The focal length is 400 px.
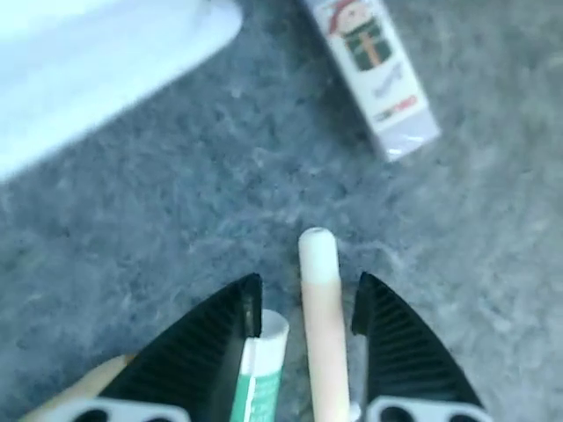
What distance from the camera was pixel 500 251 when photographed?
0.124 metres

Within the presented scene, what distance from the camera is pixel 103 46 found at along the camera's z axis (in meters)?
0.108

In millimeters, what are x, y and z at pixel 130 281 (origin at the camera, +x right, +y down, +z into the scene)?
(-50, 22, 124)

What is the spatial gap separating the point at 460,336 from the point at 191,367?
3.49 inches

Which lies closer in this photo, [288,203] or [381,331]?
[381,331]

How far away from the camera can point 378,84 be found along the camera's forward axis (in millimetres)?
99

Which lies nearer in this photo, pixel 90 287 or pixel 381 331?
pixel 381 331

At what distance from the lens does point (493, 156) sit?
0.118 meters

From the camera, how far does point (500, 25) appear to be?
11.1cm

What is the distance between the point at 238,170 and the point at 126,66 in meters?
0.041

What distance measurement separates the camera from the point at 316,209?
4.73 inches

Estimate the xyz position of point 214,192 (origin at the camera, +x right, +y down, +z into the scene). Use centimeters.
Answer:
(-2.3, -0.5, 11.8)

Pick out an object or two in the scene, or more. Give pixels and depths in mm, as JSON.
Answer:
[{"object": "printed eraser box", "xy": [374, 74], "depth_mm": 98}, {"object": "cream pen", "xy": [321, 352], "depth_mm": 121}, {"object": "green pen", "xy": [262, 374], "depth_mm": 116}]

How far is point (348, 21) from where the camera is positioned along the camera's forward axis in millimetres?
96

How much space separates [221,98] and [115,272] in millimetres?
62

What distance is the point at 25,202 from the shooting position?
0.386 feet

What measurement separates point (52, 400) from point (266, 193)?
95mm
